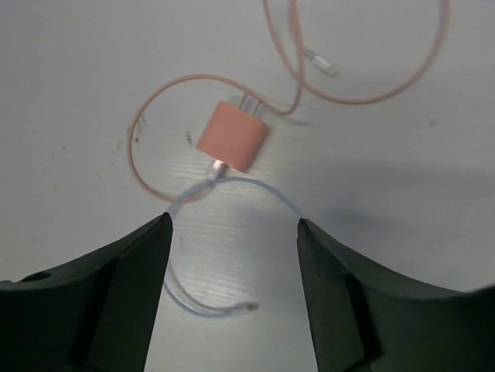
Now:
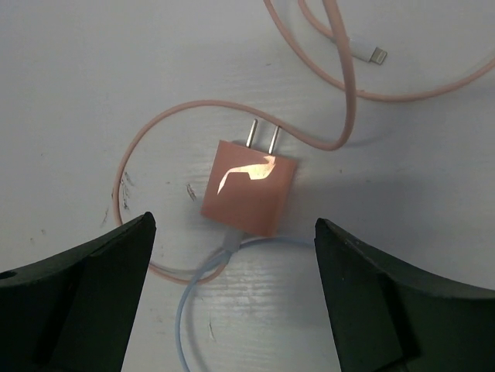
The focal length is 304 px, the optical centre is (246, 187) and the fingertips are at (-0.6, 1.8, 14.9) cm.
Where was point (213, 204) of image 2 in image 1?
[207, 143]
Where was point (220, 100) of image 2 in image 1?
[223, 77]
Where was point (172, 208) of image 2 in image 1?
[172, 146]
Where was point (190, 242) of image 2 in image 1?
[182, 172]
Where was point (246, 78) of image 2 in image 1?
[244, 66]
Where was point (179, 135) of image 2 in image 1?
[189, 95]
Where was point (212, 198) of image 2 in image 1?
[207, 138]
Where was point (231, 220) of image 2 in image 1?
[218, 155]
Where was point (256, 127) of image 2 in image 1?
[245, 100]
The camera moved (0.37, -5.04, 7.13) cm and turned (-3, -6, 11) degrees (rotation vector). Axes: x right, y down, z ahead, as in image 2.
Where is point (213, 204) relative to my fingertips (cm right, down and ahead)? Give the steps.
Same point in image 1: (207, 143)
Lens distortion: small
Corrected for the turn = (207, 143) rotated by (3, 6, -11) degrees = (229, 132)
Disparity in y = 132 - 204 = -72 px
Pixels from centre = 132 - 187 = -55 px
Depth = (focal length · move down - pixels from centre · move ahead) / disparity = (304 · (-5.04) - (-55) · 7.13) / (-72) = (-1532.16 - (-392.15)) / (-72) = -1140.01 / (-72) = 15.8 cm
Right of the camera = (x - centre x) · depth / focal length = (213 - 246) · 15.8 / 304 = -1.7 cm
Down from the camera = (y - centre y) · depth / focal length = (204 - 187) · 15.8 / 304 = 0.9 cm
Offset = (right, down, depth) - fingertips = (-1.7, 0.9, 15.8) - (-0.6, 1.8, 14.9) = (-1.1, -0.9, 0.9) cm
Between the fingers? maybe
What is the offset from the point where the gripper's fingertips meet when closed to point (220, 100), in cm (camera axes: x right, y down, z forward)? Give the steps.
Same point in image 1: (223, 77)
Lens distortion: small
Corrected for the turn = (223, 77) rotated by (3, 6, -11) degrees = (232, 63)
Disparity in y = 63 - 100 = -37 px
Pixels from centre = 63 - 187 = -124 px
Depth = (focal length · move down - pixels from centre · move ahead) / disparity = (304 · (-5.04) - (-124) · 7.13) / (-37) = (-1532.16 - (-884.12)) / (-37) = -648.04 / (-37) = 17.5 cm
Right of the camera = (x - centre x) · depth / focal length = (220 - 246) · 17.5 / 304 = -1.5 cm
Down from the camera = (y - centre y) · depth / focal length = (100 - 187) · 17.5 / 304 = -5.0 cm
Offset = (right, down, depth) - fingertips = (-1.5, -5.0, 17.5) - (-0.6, 1.8, 14.9) = (-0.9, -6.8, 2.6) cm
Between the fingers? no
